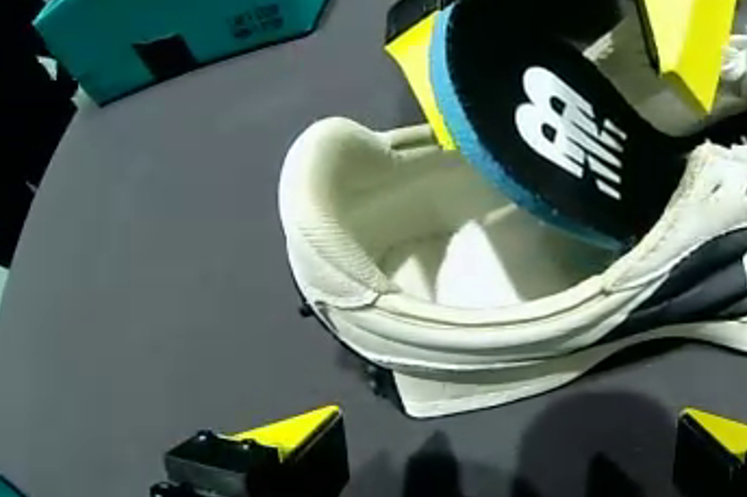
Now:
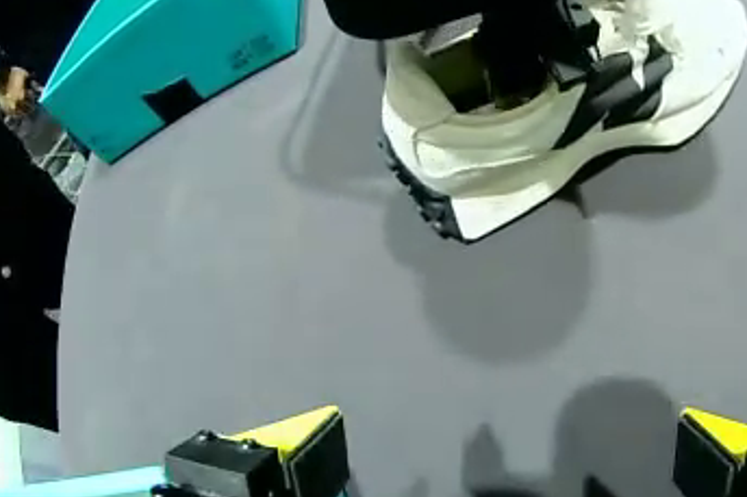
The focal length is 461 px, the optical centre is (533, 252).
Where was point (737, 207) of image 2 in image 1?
out of view
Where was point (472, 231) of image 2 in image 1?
[420, 407]
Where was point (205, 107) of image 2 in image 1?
[199, 73]
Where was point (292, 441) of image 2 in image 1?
on the gripper
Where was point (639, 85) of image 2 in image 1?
out of view
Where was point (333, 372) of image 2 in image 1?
out of view
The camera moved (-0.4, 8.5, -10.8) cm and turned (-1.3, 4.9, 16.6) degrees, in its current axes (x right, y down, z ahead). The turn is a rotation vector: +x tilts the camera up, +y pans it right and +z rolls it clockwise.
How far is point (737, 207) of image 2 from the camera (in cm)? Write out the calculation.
Match in image 1: out of view, so can't triangulate
Depth ≈ 28.5 cm
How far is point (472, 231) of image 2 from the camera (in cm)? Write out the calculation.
Match in image 1: (420, 407)
Lens distortion: too large to triangulate
Depth ≈ 28.2 cm
